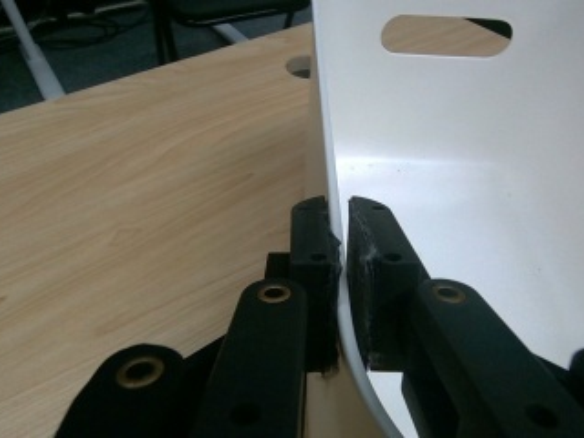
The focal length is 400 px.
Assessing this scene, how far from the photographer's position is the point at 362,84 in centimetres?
26.7

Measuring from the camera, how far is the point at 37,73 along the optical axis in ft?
4.697

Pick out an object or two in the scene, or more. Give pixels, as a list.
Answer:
- thin white wall (334, 183)

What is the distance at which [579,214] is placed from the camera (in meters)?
0.238

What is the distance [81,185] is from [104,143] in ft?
0.162

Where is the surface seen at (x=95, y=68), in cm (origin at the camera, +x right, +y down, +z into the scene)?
(-74.6, -57.3, 151.8)

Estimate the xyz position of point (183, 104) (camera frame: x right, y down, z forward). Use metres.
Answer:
(-0.100, -0.105, 0.367)

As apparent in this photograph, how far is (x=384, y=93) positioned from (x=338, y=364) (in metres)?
0.231

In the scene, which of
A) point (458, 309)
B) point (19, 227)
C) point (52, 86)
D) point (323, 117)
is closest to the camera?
point (458, 309)

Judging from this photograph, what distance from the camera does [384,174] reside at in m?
0.292

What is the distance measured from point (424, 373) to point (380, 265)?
2.1 centimetres

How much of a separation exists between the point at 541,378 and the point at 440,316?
0.017 m

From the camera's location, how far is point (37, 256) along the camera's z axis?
0.834 ft

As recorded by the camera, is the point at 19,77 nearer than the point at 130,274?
No

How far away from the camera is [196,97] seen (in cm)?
37.6

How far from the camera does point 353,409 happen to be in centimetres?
7.2

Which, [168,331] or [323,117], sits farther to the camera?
[168,331]

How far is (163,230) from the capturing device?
0.270m
